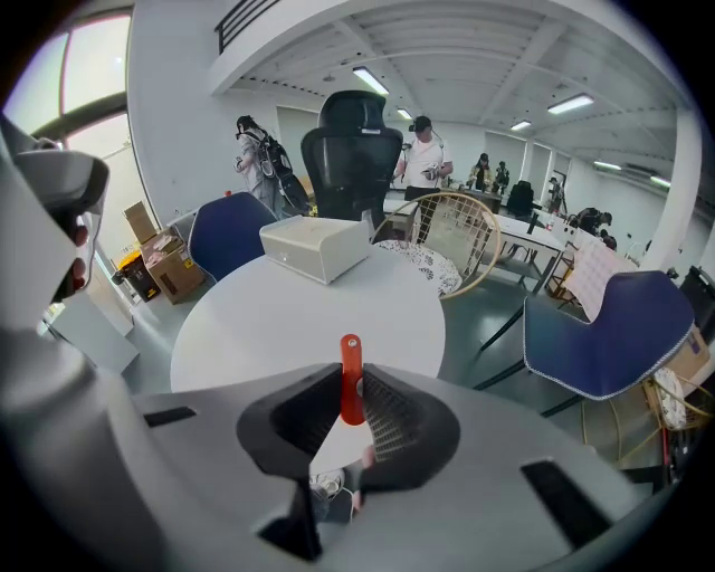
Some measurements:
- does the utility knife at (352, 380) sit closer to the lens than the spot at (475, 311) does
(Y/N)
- Y
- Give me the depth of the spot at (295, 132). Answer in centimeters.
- 270.1 centimeters
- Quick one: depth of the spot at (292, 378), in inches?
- 3.0 inches
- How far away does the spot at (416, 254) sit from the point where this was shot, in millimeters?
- 734 millimeters
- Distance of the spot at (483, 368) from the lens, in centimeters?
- 74.9 centimeters
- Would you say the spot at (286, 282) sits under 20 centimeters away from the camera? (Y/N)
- N
